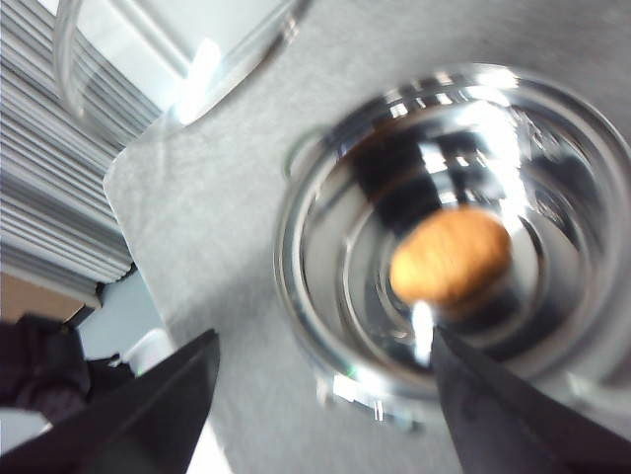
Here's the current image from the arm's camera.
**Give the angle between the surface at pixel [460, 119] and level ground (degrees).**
About 83°

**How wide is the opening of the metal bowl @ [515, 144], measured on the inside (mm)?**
About 217 mm

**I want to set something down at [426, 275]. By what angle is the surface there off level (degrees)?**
About 30°

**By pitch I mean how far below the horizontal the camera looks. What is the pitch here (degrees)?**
About 54°

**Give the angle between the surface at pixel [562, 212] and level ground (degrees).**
About 79°

